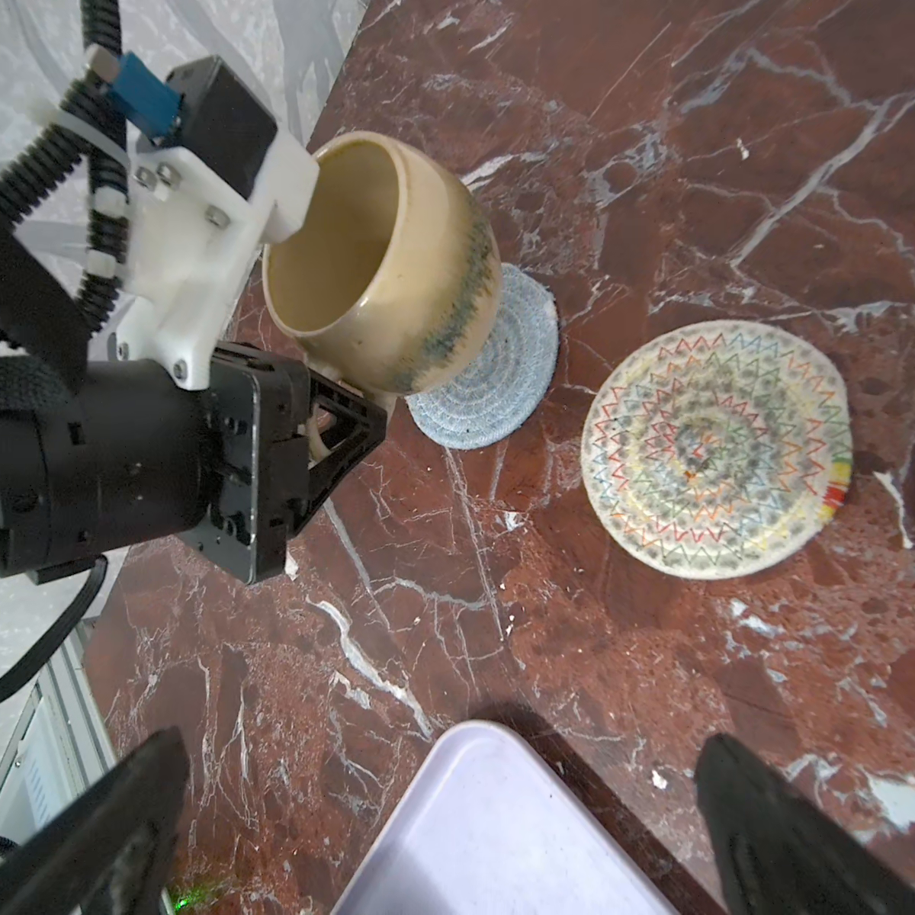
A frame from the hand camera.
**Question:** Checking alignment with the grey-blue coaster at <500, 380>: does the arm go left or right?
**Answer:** right

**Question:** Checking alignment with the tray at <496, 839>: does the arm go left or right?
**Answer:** right

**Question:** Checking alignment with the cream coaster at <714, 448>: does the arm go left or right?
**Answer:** right

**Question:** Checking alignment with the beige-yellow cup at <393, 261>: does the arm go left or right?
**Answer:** left

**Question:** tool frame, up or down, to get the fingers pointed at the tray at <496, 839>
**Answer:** down

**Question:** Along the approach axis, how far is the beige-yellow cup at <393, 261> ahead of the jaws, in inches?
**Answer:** approx. 5.5 inches

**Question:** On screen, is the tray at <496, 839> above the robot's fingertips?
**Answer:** no

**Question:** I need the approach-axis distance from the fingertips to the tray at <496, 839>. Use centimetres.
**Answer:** approx. 7.8 centimetres

